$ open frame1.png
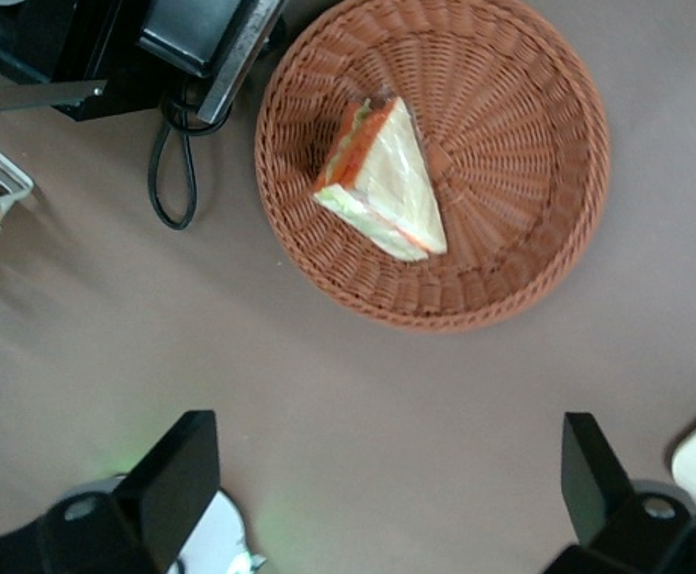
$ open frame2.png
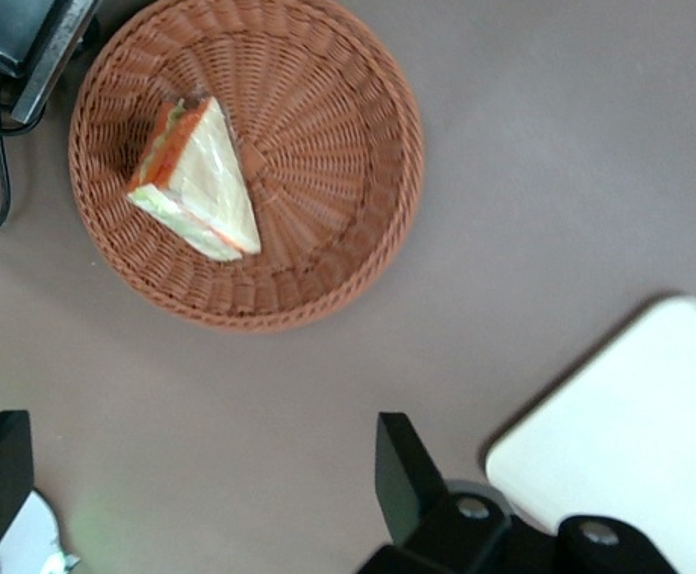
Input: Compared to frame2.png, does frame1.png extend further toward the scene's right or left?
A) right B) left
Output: B
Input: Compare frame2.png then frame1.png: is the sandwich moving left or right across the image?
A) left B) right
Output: B
